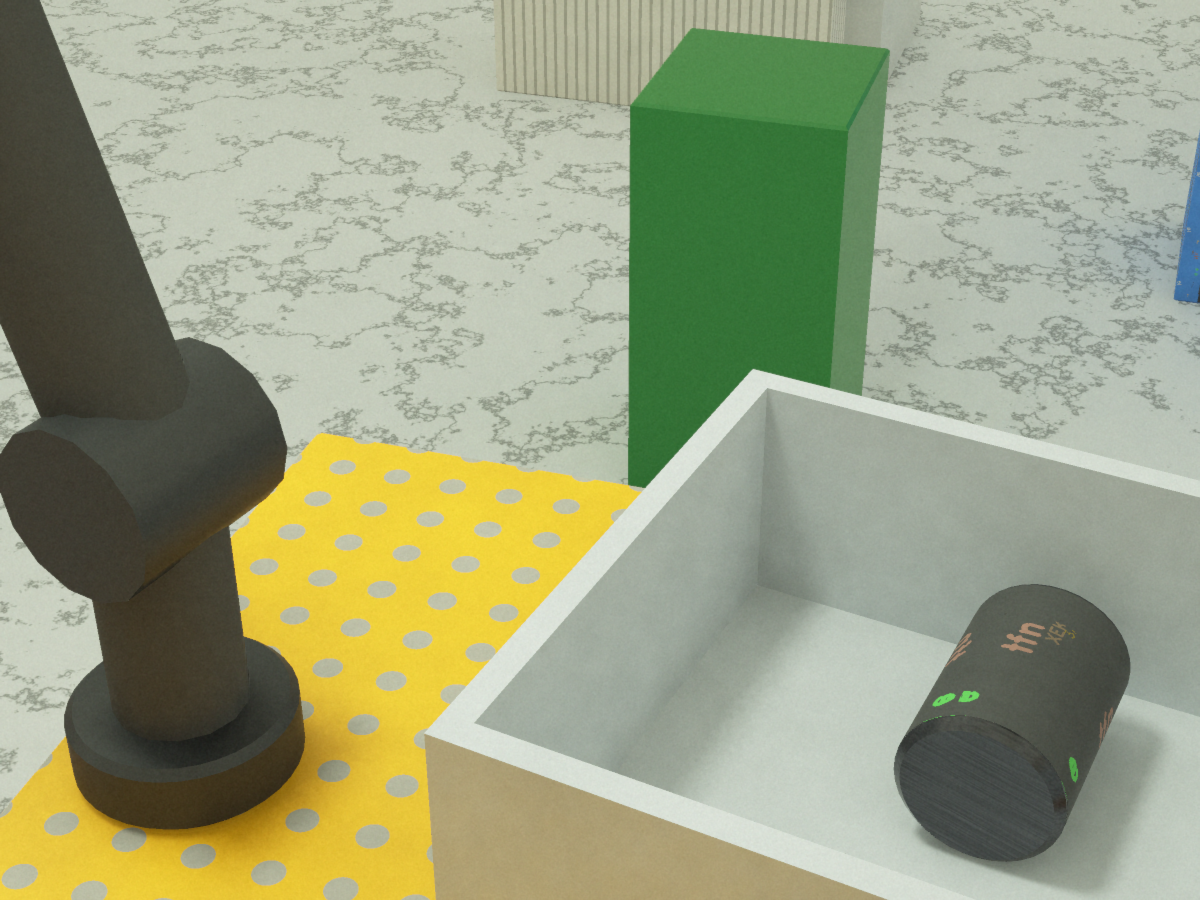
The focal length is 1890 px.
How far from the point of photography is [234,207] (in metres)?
3.32

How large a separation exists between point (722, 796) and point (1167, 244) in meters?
2.57

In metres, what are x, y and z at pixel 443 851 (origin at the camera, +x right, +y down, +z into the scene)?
(-0.060, 0.154, 0.723)

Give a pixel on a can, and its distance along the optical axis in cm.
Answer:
(1013,723), 76.5 cm

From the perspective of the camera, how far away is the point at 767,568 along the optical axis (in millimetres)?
958

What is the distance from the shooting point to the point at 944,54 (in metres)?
3.94

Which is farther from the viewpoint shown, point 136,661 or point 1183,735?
point 1183,735

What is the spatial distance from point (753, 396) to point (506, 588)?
6.72 inches

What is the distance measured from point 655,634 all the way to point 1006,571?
6.81 inches

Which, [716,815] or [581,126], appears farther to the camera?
[581,126]

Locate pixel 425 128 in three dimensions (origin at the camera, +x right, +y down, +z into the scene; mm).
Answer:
(-334, -615, 3619)

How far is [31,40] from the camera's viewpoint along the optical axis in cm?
69.9

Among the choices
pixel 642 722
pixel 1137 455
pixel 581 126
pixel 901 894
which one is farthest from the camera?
pixel 581 126

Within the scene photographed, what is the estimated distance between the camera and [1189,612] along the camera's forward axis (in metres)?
0.85

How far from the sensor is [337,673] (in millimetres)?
912

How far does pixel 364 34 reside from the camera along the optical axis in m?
4.05

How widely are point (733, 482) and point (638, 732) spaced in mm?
126

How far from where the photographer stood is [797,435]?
2.981ft
